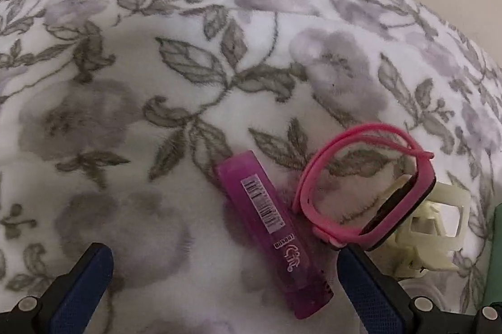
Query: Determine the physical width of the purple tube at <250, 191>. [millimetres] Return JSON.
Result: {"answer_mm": 18}
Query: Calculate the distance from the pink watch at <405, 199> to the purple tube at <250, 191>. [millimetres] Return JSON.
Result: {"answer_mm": 66}
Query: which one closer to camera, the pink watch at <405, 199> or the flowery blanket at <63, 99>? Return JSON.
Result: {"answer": "pink watch"}
